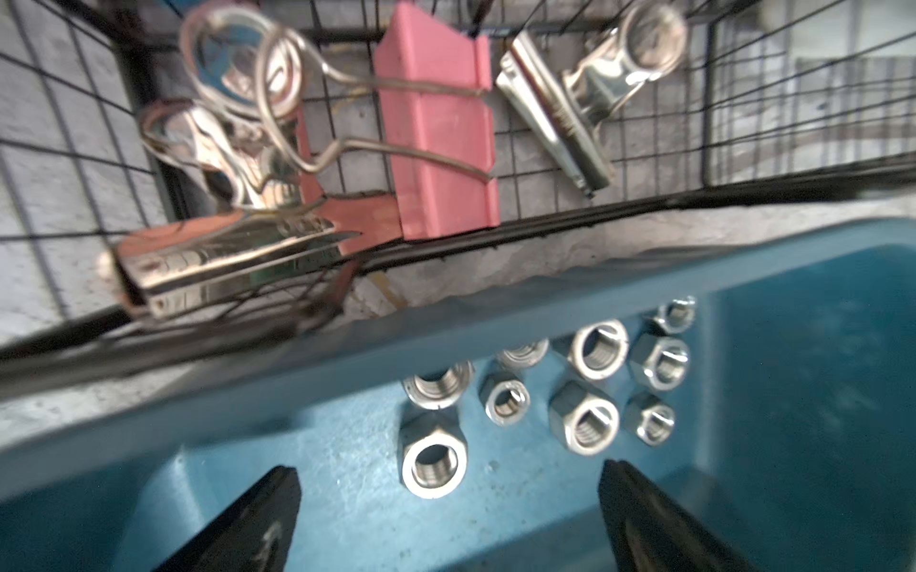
**Suppose the image were accidentally flipped top-to-bottom. On which side of centre would the silver nut at (660, 356) then be, left or right?**
right

**To find the dark teal storage box at (787, 459) in a copy of this photo rotated 180 degrees, should you look on the right or left?**
left

